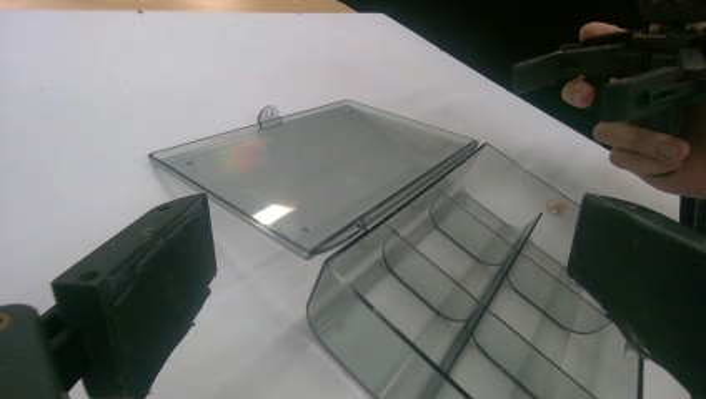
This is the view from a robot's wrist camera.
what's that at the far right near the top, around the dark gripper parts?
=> a person's hand
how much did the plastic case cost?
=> can't tell from the photo
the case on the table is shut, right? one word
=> open
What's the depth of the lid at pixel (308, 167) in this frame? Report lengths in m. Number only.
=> 0.248
